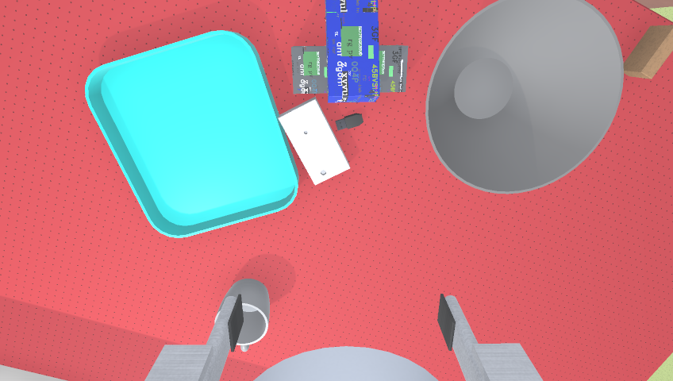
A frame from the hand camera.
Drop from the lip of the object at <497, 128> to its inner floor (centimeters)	9.8
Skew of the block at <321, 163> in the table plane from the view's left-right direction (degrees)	64
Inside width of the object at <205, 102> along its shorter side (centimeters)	18.8
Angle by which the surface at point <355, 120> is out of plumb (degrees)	88
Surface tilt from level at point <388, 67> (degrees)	0
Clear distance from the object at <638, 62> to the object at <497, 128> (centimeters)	9.6
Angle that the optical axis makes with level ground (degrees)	68
